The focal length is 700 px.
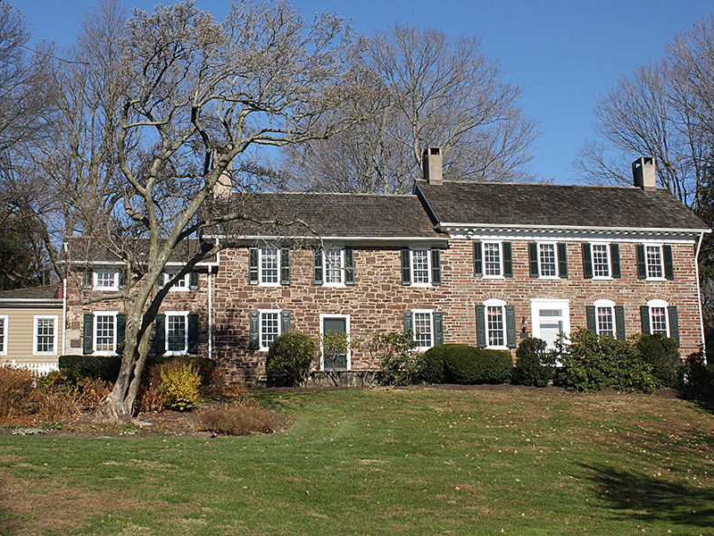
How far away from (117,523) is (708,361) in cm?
2670

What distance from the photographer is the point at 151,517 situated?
7697 millimetres

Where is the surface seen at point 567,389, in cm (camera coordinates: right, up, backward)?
(649, -373, -2179)

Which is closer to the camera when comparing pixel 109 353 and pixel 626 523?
pixel 626 523

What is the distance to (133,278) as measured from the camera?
1545 cm

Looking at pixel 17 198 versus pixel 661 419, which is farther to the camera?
pixel 17 198

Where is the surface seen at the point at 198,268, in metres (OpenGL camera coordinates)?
(-5.10, -0.01, -22.53)

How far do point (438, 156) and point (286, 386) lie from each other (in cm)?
1129

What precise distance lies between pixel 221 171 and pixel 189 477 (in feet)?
23.1

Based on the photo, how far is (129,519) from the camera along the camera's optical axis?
7569 millimetres

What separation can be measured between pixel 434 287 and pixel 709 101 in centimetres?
1406

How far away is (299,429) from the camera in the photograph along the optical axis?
14.3 metres

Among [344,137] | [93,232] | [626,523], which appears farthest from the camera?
[344,137]

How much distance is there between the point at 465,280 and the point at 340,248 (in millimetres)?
4483

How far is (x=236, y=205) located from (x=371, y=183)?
62.0 feet

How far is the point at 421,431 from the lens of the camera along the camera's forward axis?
14.8m

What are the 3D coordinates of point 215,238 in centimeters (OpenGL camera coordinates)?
(-352, 74, -1743)

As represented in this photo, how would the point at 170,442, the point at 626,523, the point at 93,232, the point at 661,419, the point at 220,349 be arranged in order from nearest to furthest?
the point at 626,523, the point at 170,442, the point at 93,232, the point at 661,419, the point at 220,349

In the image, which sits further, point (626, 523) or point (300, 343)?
point (300, 343)

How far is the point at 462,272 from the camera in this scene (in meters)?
24.4

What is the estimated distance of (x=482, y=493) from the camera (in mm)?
10130

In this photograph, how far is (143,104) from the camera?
14247mm

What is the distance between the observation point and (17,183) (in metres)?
26.8
